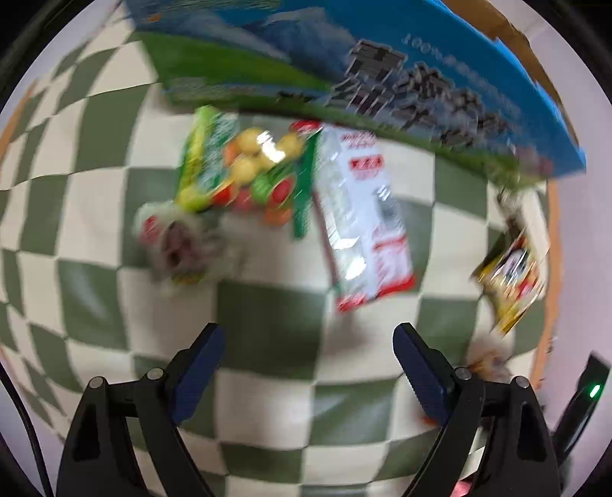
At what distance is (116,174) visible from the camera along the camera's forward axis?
0.411ft

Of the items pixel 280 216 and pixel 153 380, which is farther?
pixel 280 216

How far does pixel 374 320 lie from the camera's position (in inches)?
6.36

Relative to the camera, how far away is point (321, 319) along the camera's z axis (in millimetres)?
156

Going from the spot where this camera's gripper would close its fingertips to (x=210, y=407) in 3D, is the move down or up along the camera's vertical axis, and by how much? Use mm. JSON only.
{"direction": "down", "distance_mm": 86}

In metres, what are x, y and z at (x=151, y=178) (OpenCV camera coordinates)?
(-0.106, -0.056, 0.131)

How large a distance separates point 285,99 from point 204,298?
139 mm

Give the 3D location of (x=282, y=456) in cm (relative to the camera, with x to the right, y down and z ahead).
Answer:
(-2.1, 19.0, 16.5)

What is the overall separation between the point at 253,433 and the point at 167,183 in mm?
210

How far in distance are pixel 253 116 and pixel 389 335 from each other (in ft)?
0.618

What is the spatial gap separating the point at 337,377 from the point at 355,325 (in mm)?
44

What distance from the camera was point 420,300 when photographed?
16.3cm

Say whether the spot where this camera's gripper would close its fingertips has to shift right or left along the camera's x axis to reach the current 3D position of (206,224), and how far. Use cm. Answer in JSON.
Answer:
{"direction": "left", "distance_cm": 6.3}

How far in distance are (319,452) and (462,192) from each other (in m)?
0.275

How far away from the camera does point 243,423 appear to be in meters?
0.156

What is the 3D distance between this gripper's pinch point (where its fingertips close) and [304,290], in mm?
27

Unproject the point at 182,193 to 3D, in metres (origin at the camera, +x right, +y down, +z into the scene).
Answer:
(-0.077, -0.042, 0.129)

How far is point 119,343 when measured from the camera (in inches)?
5.46

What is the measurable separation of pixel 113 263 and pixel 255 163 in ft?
0.426

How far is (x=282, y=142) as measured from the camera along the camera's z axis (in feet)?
0.440

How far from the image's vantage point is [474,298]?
0.174m

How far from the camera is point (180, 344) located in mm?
147

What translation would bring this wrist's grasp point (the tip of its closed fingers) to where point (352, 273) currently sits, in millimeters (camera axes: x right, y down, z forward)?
(31, -26, 18)

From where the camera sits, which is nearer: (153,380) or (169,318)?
(153,380)
